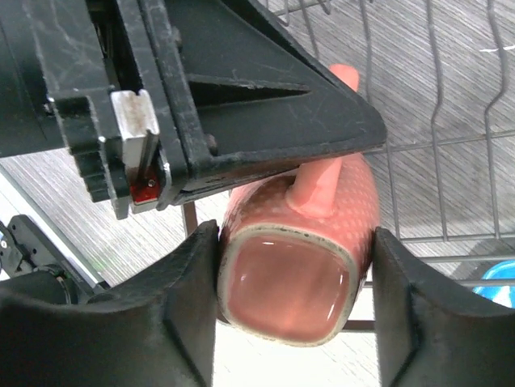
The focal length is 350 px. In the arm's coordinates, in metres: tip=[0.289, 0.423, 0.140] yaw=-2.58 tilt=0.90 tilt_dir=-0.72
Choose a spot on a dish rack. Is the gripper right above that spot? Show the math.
Dish rack: at (502, 78)
Going straight down, the gripper lands at: (298, 233)
Gap right in the picture ~ 0.096 m
Gap up in the picture ~ 0.090 m
Picture right, in the arm's axes = (cos(yaw), sin(yaw)) = (cos(-2.58), sin(-2.58)) = (-0.846, -0.533)
Picture up, in the arm's axes = (-sin(yaw), cos(yaw)) = (0.533, -0.846)
Move = gap right * picture right + gap up * picture up = 0.096 * (-0.846, -0.533) + 0.090 * (0.533, -0.846) = (-0.033, -0.127) m
Goal = tip + move = (0.289, 0.423) + (-0.033, -0.127) = (0.256, 0.296) m
Length of the move = sqrt((-0.033)**2 + (-0.127)**2) = 0.131 m
Lined up (within 0.02 m)? 0.131 >= 0.02, so no
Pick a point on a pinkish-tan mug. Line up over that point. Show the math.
Pinkish-tan mug: at (302, 216)
Going straight down, the gripper lands at: (298, 233)
Gap right in the picture ~ 0.012 m
Gap up in the picture ~ 0.010 m
Picture right, in the arm's axes = (cos(yaw), sin(yaw)) = (cos(-2.58), sin(-2.58)) = (-0.846, -0.533)
Picture up, in the arm's axes = (-sin(yaw), cos(yaw)) = (0.533, -0.846)
Move = gap right * picture right + gap up * picture up = 0.012 * (-0.846, -0.533) + 0.010 * (0.533, -0.846) = (-0.005, -0.015) m
Goal = tip + move = (0.289, 0.423) + (-0.005, -0.015) = (0.284, 0.408) m
Length of the move = sqrt((-0.005)**2 + (-0.015)**2) = 0.016 m
Lined up already (within 0.02 m)? 0.016 < 0.02, so yes
